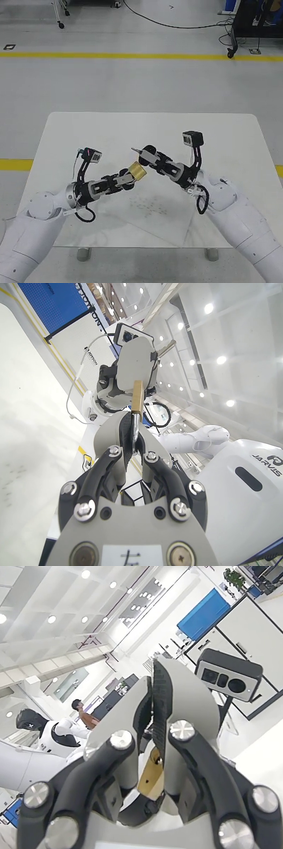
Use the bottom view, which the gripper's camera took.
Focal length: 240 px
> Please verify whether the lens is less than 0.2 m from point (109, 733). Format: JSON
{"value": true}
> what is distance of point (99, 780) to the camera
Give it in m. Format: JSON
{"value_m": 0.080}
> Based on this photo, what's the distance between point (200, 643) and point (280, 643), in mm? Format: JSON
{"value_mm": 667}
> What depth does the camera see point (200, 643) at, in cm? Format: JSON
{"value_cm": 202.7}
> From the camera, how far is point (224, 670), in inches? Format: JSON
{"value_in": 9.2}
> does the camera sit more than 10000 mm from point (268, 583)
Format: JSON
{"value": false}
